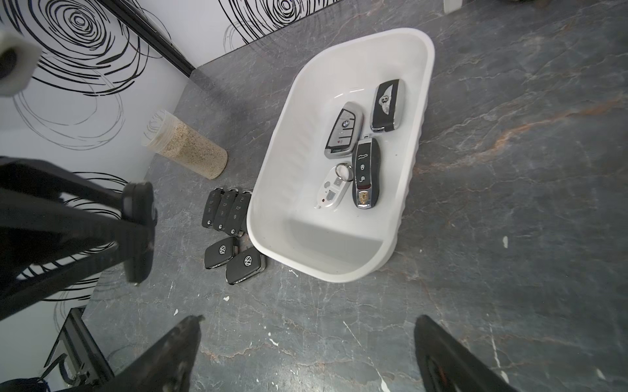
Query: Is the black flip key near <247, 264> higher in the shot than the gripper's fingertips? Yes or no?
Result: Yes.
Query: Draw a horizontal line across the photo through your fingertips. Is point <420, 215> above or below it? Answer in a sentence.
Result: Point <420, 215> appears above the fingertips in the photo.
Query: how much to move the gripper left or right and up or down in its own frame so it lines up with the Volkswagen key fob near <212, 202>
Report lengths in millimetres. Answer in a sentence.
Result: The sideways and vertical offset from the gripper's axis to the Volkswagen key fob near <212, 202> is 165 millimetres left and 91 millimetres down.
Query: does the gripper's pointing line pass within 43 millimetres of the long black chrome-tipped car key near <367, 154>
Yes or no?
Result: no
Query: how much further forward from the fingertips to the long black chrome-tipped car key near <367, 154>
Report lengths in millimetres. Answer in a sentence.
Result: To be level with the long black chrome-tipped car key near <367, 154>, the gripper must still advance 176 millimetres.
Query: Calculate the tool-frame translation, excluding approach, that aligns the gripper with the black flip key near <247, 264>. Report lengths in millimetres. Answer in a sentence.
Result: To center the black flip key near <247, 264> on the tool axis, the gripper moves 81 millimetres left and 119 millimetres down.
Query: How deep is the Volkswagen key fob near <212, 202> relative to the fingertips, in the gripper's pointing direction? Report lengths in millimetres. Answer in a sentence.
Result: The gripper's remaining advance to be level with the Volkswagen key fob near <212, 202> is 269 millimetres.
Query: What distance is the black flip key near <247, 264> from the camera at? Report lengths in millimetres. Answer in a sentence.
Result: The black flip key near <247, 264> appears at a camera distance of 290 millimetres.
